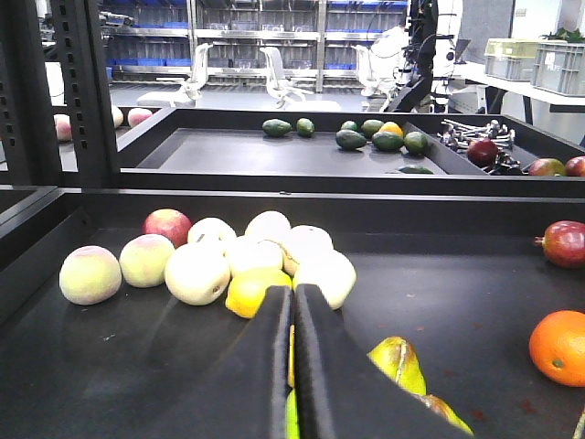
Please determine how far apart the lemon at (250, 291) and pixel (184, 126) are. 1.119 meters.
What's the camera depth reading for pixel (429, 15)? 2.205 meters.
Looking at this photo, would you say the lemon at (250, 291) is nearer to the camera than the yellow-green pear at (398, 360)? No.
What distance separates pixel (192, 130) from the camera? 1.542 meters.
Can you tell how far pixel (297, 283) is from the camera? 0.585 meters.
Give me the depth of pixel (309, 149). 1.348 meters.
